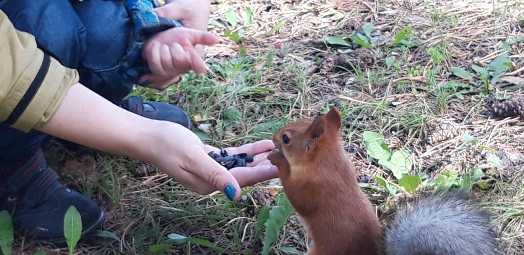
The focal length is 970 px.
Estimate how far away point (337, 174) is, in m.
1.072
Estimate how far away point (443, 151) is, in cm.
127.4
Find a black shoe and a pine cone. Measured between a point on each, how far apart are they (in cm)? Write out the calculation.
Black shoe: at (157, 110), depth ≈ 130.5 cm
Pine cone: at (444, 131), depth ≈ 131.0 cm
Gap across the image ≈ 38.8 cm
Depth gap = 131.0 - 130.5 = 0.5 cm
Straight-line distance = √(gap across the image² + depth gap²) = √(38.8² + 0.5²) = 38.8 cm
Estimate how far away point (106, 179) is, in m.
1.221
